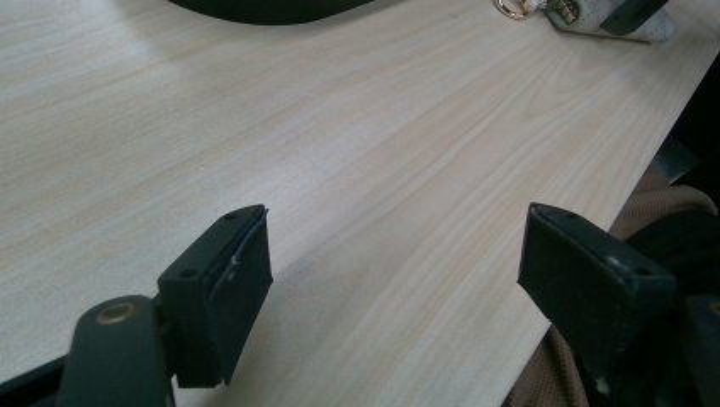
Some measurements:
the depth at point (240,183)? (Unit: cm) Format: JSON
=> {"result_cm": 14.3}
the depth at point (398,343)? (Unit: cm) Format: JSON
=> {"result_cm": 13.5}
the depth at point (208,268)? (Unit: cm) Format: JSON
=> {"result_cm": 6.7}
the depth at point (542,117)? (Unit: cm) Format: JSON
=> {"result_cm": 21.5}
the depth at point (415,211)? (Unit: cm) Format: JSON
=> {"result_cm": 16.1}
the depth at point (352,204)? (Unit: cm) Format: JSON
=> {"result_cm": 15.4}
